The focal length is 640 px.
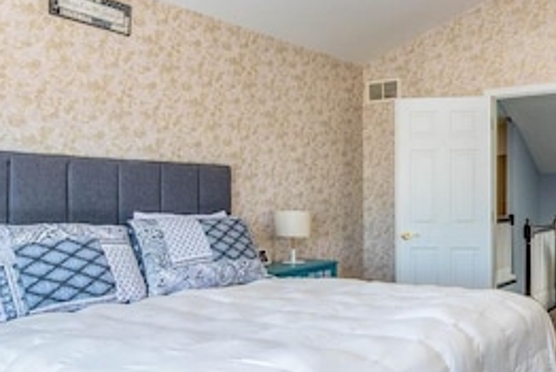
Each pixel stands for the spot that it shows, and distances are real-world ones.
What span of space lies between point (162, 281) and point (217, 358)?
1414 millimetres

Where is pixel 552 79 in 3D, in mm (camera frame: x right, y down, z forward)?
(2054, -791, 4533)

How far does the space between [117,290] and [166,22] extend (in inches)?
71.5

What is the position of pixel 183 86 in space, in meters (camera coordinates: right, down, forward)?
(-0.56, -0.62, 4.16)

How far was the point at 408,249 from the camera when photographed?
506cm

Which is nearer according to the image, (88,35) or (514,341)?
(514,341)

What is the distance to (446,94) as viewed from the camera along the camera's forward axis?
5124 mm

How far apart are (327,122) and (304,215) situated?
109 centimetres

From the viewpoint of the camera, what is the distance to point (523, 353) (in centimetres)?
236

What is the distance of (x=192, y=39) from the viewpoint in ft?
13.8

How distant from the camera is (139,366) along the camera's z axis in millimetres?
1820

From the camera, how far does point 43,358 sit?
6.74 ft

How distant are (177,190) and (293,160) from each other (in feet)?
4.02

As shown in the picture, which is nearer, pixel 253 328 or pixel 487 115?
pixel 253 328

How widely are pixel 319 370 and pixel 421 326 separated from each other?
62cm

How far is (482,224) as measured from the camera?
4.75 metres

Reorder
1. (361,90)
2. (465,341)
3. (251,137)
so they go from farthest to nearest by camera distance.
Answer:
(361,90) > (251,137) > (465,341)

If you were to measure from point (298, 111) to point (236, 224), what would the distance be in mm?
1500

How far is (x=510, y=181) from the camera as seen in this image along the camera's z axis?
6782 millimetres

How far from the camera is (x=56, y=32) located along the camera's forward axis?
11.6 ft

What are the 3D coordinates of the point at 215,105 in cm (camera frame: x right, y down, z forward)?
(-38, -52, 435)

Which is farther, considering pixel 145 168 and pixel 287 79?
pixel 287 79

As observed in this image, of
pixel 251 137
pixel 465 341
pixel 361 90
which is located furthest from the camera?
pixel 361 90
